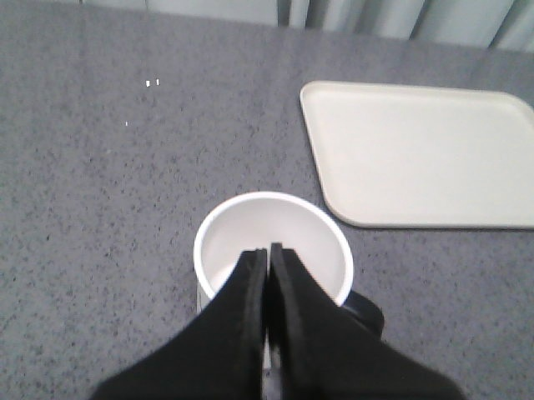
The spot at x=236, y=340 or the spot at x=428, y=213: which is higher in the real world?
the spot at x=236, y=340
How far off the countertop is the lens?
29.0 cm
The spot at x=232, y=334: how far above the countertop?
21.7 cm
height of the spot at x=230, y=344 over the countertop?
22.0 cm
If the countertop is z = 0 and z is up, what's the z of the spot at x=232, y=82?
0.0 cm
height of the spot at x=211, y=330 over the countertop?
21.5 cm
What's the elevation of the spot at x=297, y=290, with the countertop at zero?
20.6 cm
